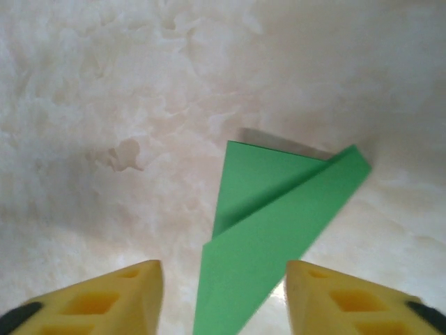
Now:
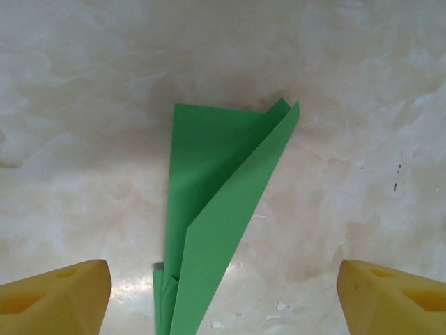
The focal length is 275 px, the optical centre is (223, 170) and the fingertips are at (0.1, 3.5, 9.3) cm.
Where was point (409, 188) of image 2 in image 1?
out of view
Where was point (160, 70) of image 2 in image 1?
[231, 109]
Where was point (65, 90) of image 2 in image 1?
[171, 122]
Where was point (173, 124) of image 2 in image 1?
[224, 158]
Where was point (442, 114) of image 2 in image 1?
out of view
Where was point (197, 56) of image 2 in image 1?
[264, 97]
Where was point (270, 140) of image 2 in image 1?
[312, 187]
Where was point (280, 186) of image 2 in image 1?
[335, 247]
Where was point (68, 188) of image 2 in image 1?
[163, 191]
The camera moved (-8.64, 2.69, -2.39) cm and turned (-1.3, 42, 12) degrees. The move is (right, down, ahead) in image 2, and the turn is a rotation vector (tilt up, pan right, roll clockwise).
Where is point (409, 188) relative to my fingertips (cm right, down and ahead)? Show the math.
Match in image 1: out of view, so can't triangulate
Estimated depth ≈ 20.6 cm
Right of the camera ≈ 14.1 cm
Down from the camera ≈ 1.4 cm
From the fingertips = (right, down, depth) - fingertips = (14.1, 1.4, 20.6) - (0.1, 3.5, 9.3) = (14.0, -2.1, 11.3) cm
Would closing now pinch that exact spot? no
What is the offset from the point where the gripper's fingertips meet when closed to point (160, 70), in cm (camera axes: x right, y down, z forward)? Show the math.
Match in image 1: (231, 109)
Lens distortion: small
Without the rotation = (231, 109) rotated by (1.3, -42, -12) degrees = (-31, 107)
Disparity in x = -31 - 160 = -191 px
Pixels from centre = -31 - 223 = -254 px
Depth = (focal length * move right - pixels from centre * move ahead) / disparity = (275 * (-8.64) - (-254) * (-2.39)) / (-191) = (-2376 - 607.06) / (-191) = -2983.06 / (-191) = 15.6 cm
Right of the camera = (x - centre x) * depth / focal length = (160 - 223) * 15.6 / 275 = -3.6 cm
Down from the camera = (y - centre y) * depth / focal length = (70 - 170) * 15.6 / 275 = -5.7 cm
From the fingertips = (right, down, depth) - fingertips = (-3.6, -5.7, 15.6) - (0.1, 3.5, 9.3) = (-3.7, -9.2, 6.3) cm
Would closing now pinch that exact spot? no
